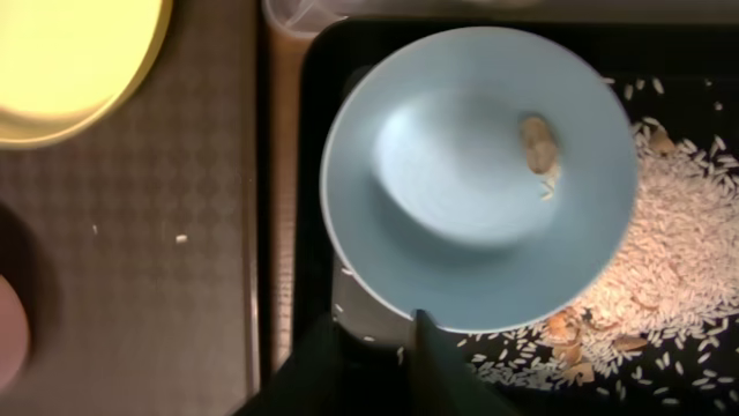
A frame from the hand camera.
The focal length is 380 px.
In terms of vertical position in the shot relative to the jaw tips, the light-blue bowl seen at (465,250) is further up.
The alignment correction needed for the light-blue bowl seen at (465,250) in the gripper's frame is 5.1 cm to the right and 3.0 cm down.
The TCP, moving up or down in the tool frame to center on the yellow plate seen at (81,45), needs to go 6.7 cm up.
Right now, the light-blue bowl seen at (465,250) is 11.2 cm from the gripper tips.
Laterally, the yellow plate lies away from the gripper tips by 15.7 cm to the left.
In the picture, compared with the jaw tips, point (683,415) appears lower.
